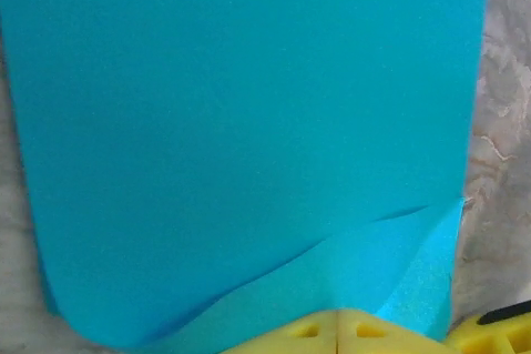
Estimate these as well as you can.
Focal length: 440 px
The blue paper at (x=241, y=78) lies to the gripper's left.
